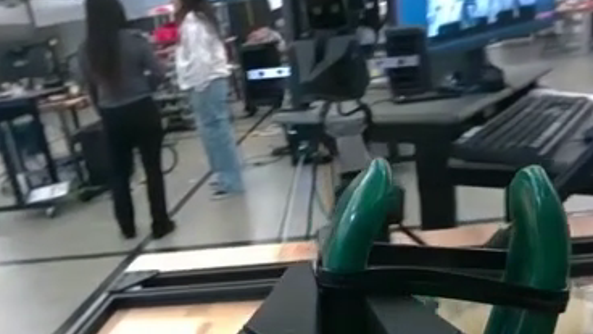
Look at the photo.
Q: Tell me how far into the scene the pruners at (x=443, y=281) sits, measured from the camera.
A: 9.6 centimetres
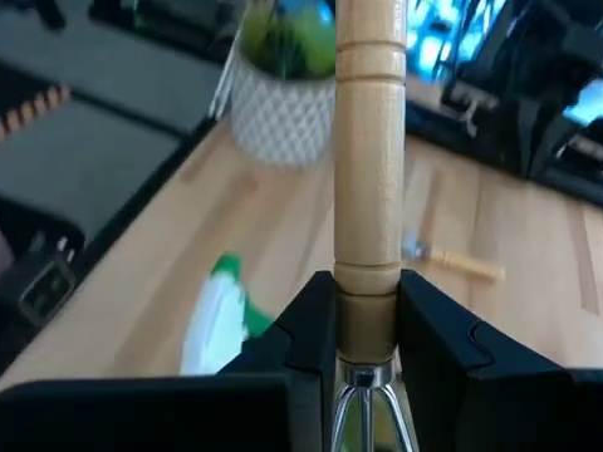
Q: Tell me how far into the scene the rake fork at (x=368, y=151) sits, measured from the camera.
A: 8.9 centimetres
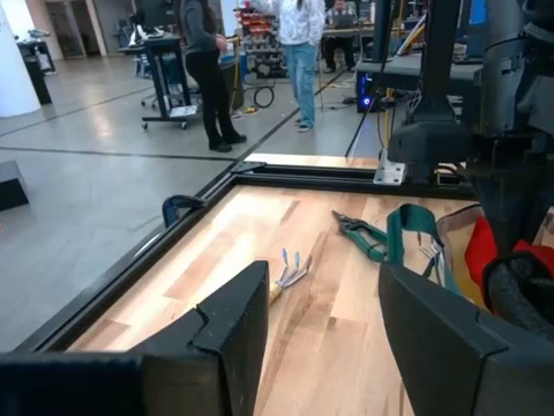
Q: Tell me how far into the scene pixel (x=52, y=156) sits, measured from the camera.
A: 390.5 centimetres
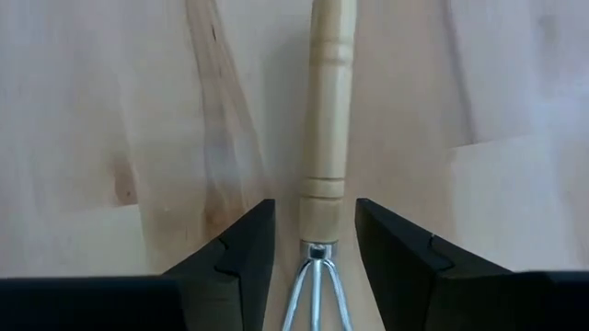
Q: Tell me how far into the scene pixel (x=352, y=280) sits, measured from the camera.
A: 12.8 centimetres
